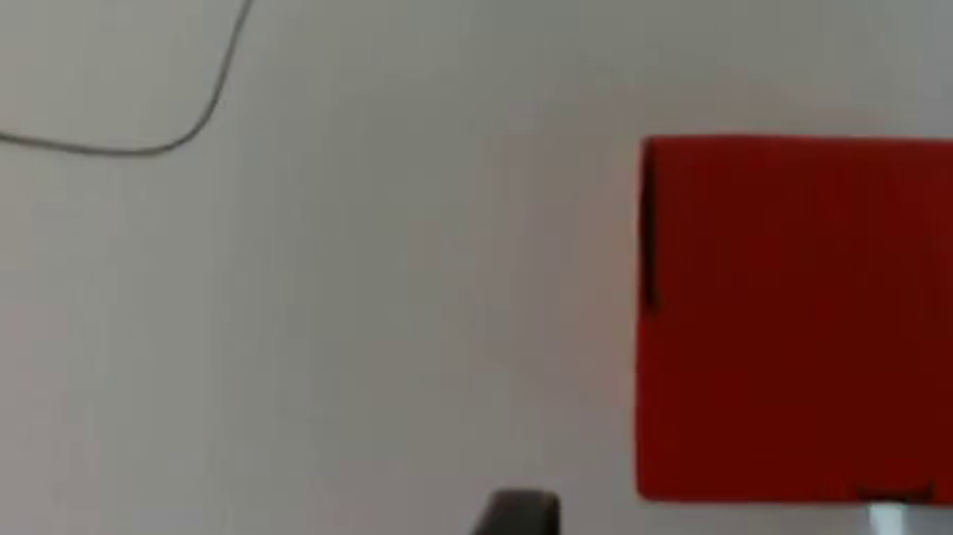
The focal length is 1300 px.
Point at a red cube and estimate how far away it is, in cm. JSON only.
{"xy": [821, 342], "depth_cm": 17.3}
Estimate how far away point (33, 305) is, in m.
0.233
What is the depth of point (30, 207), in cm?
23.3
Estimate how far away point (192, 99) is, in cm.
23.1
